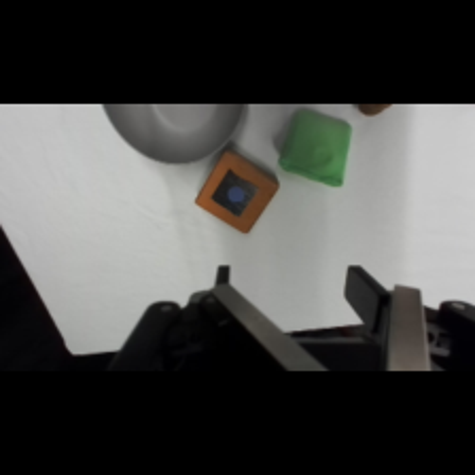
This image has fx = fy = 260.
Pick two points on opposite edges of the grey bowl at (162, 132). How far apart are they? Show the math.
Real span ≈ 14.2 cm
Opposite edges: (119, 133), (232, 133)
Apparent span = 232 - 119 = 113 px
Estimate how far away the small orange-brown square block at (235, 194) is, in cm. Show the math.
Real span ≈ 8.7 cm
Opposite edges: (220, 217), (255, 166)
Apparent span = √((255 - 220)² + (217 - 166)²) = 62 px
Depth = focal length × real span / apparent span = 260 × 8.7 / 62 = 36.5 cm
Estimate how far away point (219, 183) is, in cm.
36.0
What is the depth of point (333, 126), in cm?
33.9
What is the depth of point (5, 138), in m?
0.392
